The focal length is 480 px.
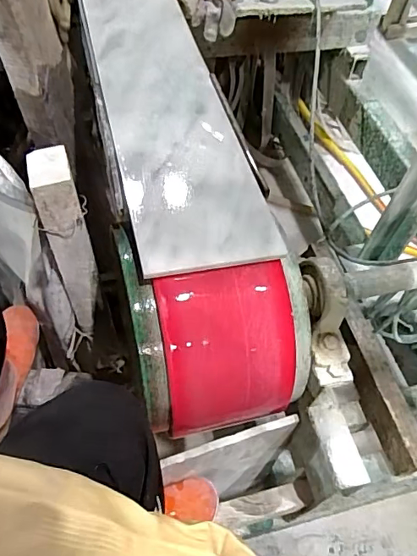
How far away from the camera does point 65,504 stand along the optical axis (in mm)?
296

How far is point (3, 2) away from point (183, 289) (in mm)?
551

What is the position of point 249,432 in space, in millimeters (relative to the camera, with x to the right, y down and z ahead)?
(60, 228, 707)

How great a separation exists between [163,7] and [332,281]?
1.666 ft

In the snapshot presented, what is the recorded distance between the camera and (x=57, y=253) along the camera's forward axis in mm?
624

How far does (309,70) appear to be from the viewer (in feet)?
4.725

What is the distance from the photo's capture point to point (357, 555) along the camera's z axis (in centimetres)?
102.2

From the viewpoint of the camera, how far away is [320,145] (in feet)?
5.467

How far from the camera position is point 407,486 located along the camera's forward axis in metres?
0.940

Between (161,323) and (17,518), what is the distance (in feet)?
0.773

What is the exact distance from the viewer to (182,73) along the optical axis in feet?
2.131

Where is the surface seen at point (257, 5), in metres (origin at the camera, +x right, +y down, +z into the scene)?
(0.094, -0.523, 0.918)

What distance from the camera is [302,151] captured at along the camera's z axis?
59.23 inches

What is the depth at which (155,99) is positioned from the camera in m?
0.625

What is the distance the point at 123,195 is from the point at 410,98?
1812mm

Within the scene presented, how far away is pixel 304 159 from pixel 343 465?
1.059 m

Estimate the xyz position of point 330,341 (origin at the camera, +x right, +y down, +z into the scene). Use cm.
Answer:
(16.4, 8.6, 64.6)
